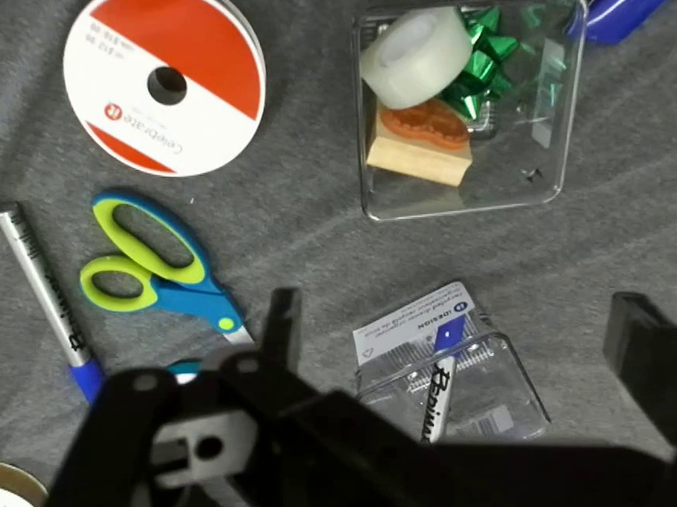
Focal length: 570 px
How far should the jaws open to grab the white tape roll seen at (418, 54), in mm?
around 53 millimetres
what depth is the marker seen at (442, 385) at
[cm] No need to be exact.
around 40 centimetres
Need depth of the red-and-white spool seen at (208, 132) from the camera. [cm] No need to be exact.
around 31 centimetres
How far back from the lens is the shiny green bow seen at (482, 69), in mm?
around 303 millimetres
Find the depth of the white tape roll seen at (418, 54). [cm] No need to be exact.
around 26 centimetres
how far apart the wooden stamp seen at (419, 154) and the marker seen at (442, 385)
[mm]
around 182 millimetres
